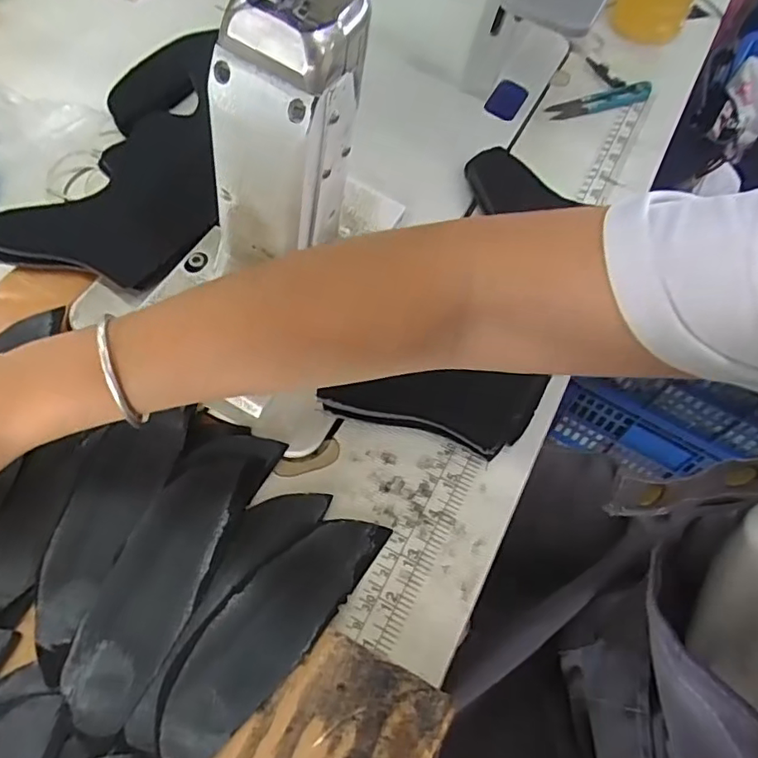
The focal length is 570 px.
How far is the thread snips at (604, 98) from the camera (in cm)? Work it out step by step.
Opposite edges: (545, 112), (651, 85)
Real size: about 10.0 cm
Size in the image = sqrt((651 - 545)^2 + (112 - 85)^2) = 109 px
Distance = focal length * real size / size in the image = 570 * 10.0 / 109 = 52.3 cm
